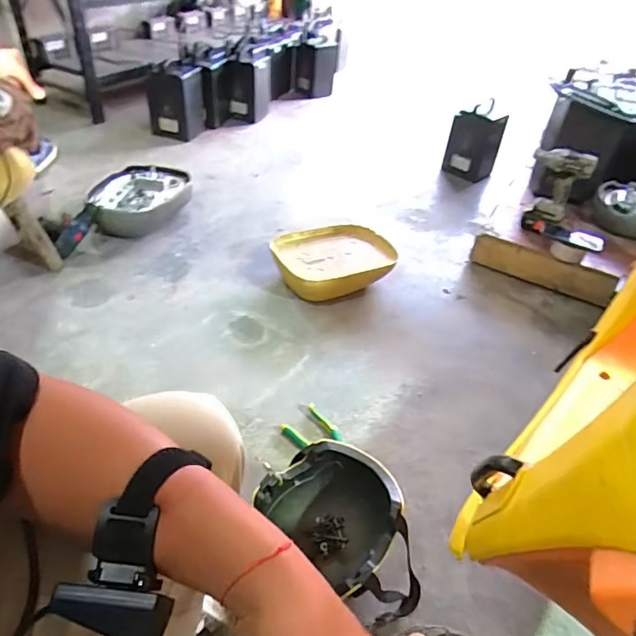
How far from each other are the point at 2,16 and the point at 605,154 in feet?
7.689

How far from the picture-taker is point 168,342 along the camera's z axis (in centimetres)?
115.1

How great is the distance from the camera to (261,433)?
3.266 ft

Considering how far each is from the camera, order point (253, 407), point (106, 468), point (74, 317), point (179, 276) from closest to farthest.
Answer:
point (106, 468) → point (253, 407) → point (74, 317) → point (179, 276)

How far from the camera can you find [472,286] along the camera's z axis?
1.436m

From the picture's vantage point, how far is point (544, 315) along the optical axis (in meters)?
1.331

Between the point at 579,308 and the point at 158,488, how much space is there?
4.538 ft

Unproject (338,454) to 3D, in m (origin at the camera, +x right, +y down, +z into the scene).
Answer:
(0.035, 0.230, 0.809)

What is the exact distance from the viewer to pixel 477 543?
1.668 ft

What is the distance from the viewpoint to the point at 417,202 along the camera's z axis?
1756 mm

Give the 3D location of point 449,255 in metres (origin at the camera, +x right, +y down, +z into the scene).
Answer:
(0.415, -0.197, 1.515)

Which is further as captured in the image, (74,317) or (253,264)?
(253,264)

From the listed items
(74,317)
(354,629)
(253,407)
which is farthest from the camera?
(74,317)

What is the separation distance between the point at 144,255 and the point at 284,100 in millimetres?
1181

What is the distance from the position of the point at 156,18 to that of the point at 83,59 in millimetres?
530

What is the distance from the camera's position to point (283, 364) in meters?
1.140

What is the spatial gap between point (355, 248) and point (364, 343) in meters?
0.304

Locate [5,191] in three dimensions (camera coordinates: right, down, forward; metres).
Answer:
(-0.704, -0.286, 1.099)

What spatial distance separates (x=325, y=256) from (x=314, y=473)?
2.216 feet

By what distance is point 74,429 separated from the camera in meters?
0.345

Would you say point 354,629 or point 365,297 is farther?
point 365,297

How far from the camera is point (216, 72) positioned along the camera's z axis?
6.492 feet

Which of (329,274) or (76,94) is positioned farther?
(76,94)
